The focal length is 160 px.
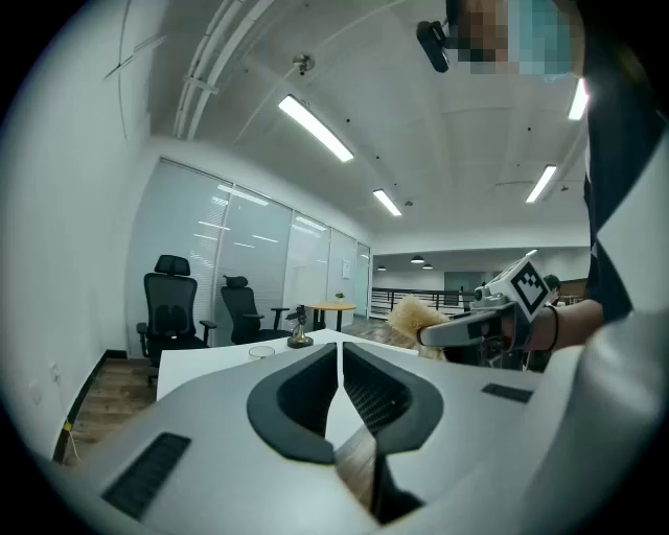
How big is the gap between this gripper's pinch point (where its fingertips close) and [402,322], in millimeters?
114

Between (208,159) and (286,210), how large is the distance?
4.884 feet

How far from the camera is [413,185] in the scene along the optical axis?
3586mm

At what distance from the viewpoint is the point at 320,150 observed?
8.802 ft

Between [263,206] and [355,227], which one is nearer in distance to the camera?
[263,206]

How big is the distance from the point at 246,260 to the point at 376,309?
14.612 feet

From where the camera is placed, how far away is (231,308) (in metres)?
1.480

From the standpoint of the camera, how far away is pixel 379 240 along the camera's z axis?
5125mm

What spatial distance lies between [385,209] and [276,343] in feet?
15.720

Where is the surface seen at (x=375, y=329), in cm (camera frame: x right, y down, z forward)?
(97.3, 157.8, 370.6)

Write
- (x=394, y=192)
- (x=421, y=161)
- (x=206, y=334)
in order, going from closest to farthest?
(x=206, y=334), (x=421, y=161), (x=394, y=192)

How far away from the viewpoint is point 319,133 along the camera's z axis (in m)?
1.596

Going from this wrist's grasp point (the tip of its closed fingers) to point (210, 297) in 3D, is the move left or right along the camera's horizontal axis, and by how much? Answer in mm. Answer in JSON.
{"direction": "left", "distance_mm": 1643}

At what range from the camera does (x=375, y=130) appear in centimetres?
227.1

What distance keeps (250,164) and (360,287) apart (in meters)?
3.891

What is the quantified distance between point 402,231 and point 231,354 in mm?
5072

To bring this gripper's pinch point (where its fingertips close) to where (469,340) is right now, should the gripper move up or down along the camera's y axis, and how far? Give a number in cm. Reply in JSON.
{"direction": "down", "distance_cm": 3.2}

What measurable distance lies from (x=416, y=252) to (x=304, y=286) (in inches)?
177.87

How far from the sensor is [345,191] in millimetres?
4051

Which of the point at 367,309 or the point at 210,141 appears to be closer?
the point at 210,141

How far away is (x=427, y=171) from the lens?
9.991 feet

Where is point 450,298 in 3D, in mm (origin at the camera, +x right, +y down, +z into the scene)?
(3597, 1019, 4341)

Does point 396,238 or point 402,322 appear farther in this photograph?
point 396,238

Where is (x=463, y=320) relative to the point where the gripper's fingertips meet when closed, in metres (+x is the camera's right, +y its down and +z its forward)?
(0.144, 0.011, 0.044)

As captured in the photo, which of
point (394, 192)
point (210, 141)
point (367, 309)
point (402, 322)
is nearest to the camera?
point (402, 322)

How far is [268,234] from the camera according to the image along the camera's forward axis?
2391 millimetres

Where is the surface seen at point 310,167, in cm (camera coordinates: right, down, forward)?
(-56.4, -217.8, 312.9)
